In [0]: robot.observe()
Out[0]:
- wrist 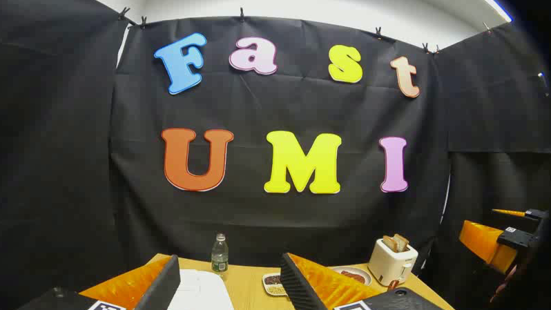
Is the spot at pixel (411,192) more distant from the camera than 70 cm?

yes

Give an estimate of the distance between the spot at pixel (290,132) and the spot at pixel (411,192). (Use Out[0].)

~65.9 cm

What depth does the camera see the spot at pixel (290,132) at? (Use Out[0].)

~94.3 cm

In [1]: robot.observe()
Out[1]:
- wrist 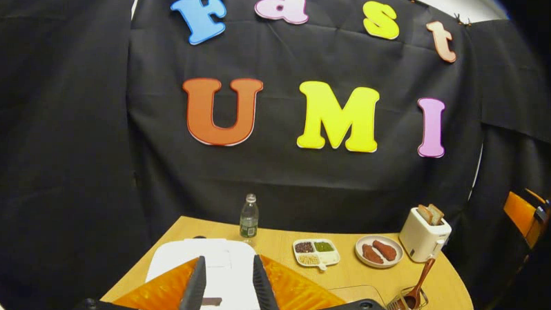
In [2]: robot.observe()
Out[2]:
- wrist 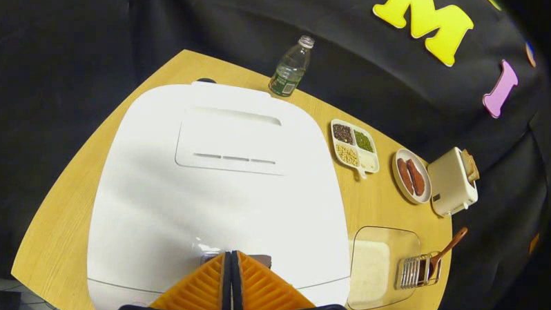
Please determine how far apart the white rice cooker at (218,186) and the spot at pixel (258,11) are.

~57.3 cm

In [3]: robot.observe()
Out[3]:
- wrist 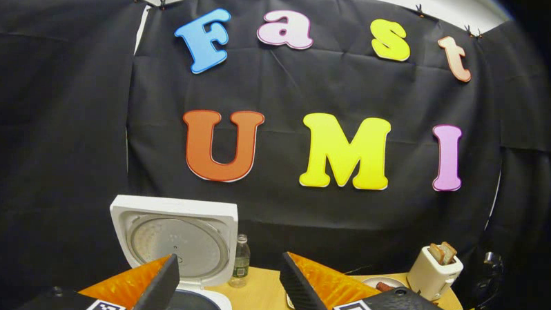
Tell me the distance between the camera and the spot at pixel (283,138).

~79.3 cm

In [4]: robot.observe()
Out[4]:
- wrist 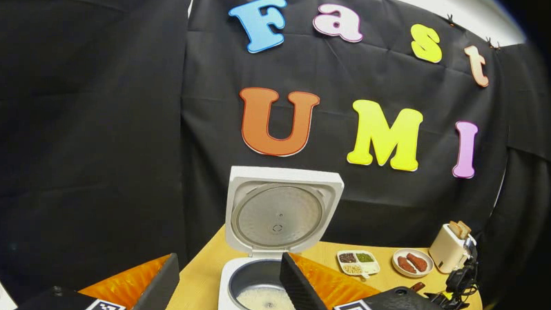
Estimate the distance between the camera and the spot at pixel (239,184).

~38.6 cm

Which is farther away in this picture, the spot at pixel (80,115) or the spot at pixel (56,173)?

the spot at pixel (80,115)

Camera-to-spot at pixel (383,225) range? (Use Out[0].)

~90.1 cm

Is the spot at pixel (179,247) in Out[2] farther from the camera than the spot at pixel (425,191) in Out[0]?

no

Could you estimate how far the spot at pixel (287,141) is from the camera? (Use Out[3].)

~79.1 cm

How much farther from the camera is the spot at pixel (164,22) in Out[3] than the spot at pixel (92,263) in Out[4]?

31.5 cm

